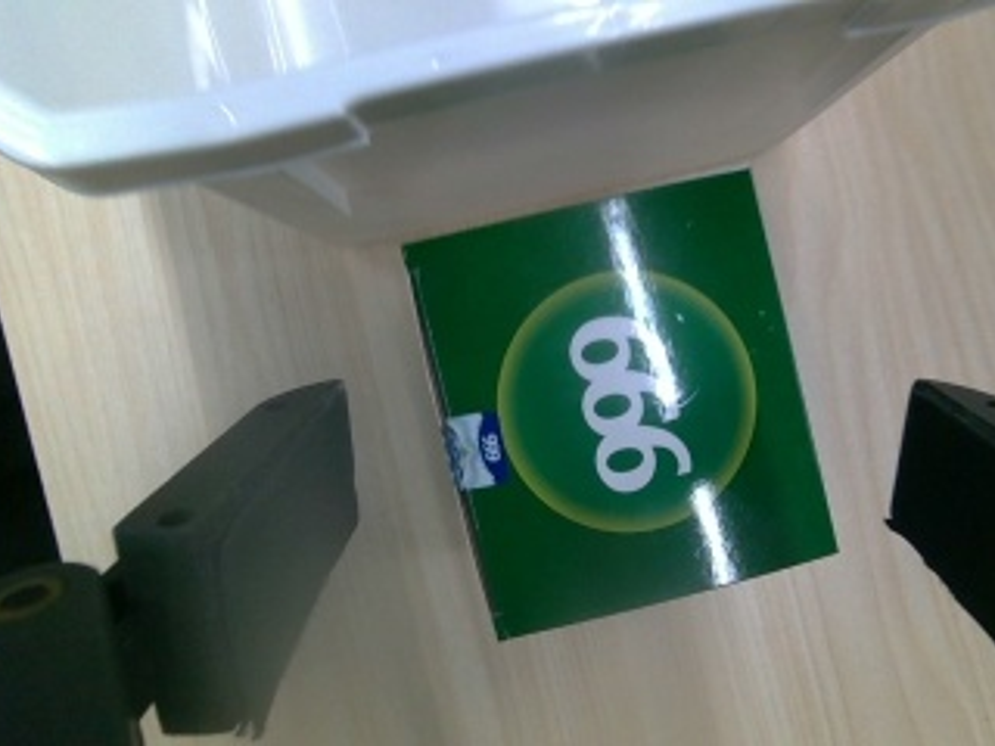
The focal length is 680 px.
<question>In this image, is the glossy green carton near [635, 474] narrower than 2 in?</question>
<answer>No.</answer>
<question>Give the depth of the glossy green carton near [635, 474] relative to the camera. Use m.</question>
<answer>0.139</answer>
